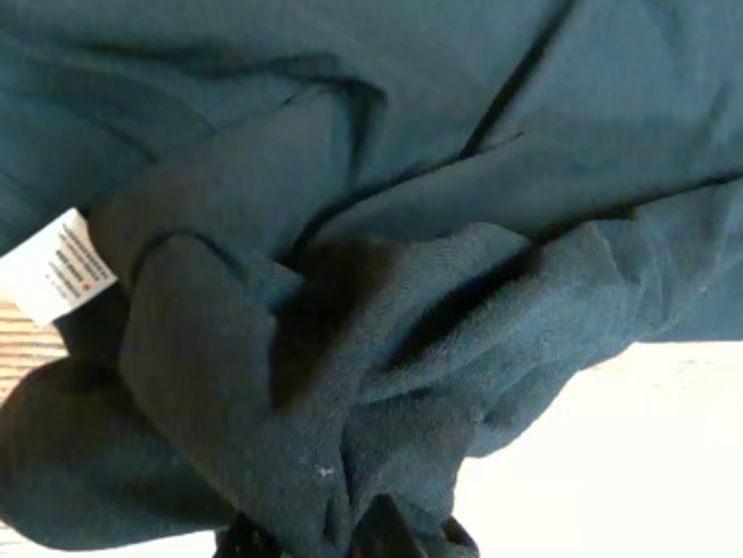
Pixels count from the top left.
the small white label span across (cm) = 2.9
